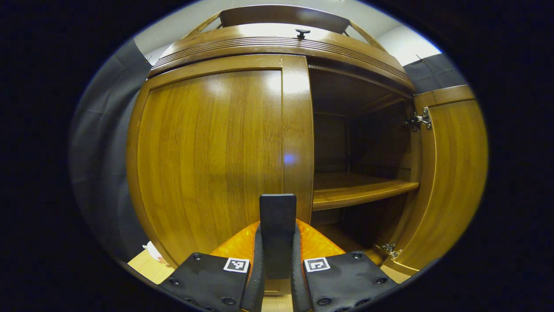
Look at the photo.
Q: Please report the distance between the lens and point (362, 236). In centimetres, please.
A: Maybe 35.5 cm.
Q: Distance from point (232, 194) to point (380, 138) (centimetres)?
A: Somewhere around 41.6 cm.
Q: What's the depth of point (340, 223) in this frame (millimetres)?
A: The depth is 526 mm.
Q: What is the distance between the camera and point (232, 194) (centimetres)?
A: Roughly 14.3 cm from the viewpoint.
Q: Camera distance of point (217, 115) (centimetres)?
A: Approximately 14.2 cm.
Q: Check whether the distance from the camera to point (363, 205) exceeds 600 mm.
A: nope
